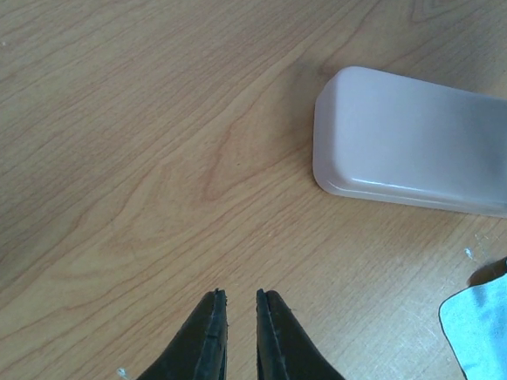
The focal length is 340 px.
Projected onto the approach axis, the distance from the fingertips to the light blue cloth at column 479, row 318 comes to 8.5 cm.
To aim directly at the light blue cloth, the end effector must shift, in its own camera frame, down.
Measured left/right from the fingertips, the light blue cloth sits 14.7 cm right.
